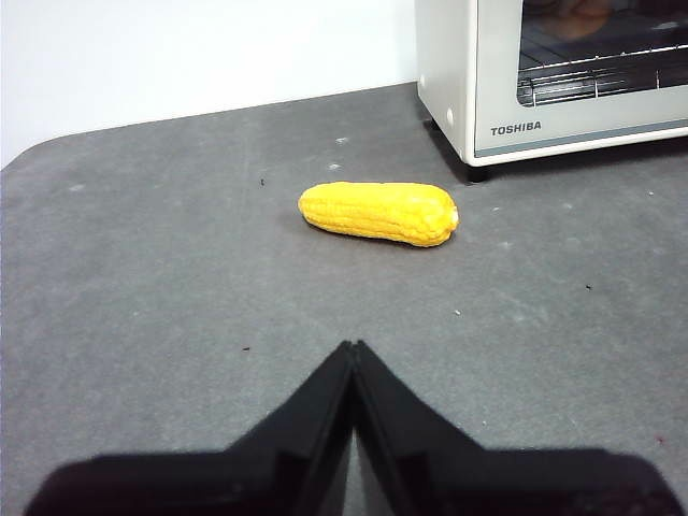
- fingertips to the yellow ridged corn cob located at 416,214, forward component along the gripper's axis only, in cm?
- 22.6 cm along the approach axis.
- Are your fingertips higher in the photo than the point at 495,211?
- No.
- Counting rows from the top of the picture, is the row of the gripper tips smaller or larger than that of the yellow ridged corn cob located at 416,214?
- The row number is larger for the gripper tips.
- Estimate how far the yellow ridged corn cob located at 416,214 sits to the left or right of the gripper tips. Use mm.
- It comes to 44 mm to the right.
